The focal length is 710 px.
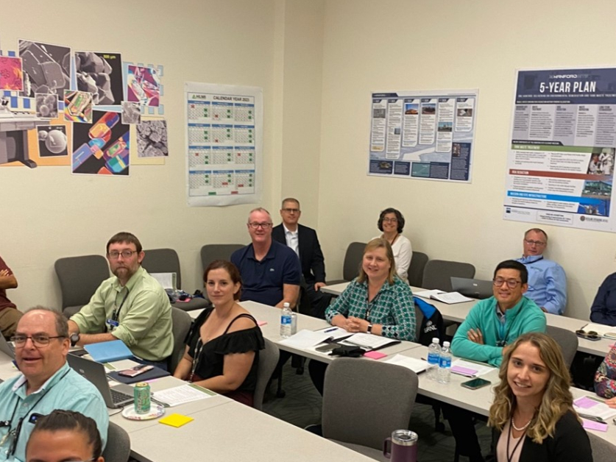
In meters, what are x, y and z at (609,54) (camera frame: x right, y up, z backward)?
(2.28, 1.34, -5.46)

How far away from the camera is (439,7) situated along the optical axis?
21.3 ft

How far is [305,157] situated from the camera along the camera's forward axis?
746cm

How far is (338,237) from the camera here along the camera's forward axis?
7.50 metres

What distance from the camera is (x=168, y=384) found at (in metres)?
3.45

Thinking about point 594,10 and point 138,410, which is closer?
point 138,410

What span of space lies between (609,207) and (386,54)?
261 centimetres

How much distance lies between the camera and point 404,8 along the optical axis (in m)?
6.75

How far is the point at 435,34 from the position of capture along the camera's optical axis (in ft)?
21.4

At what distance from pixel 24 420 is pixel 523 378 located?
5.87 feet

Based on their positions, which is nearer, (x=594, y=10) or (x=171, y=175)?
(x=594, y=10)

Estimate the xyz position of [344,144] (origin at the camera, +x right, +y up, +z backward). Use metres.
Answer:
(0.37, 0.88, -7.37)

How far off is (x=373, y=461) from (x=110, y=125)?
4315 mm

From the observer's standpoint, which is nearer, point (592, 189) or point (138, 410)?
point (138, 410)

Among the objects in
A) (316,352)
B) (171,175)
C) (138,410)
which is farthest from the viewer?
(171,175)

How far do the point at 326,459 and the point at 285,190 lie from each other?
4.87 meters

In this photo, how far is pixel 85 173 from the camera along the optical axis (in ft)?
19.6

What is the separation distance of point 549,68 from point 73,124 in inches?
152

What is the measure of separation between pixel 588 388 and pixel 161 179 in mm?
3971

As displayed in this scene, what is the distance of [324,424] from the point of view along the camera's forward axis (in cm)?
336

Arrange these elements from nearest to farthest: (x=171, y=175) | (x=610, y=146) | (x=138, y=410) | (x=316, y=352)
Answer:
(x=138, y=410)
(x=316, y=352)
(x=610, y=146)
(x=171, y=175)

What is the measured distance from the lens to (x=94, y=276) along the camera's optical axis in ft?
19.5

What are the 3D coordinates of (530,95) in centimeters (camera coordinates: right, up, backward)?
(183, 111, -591)
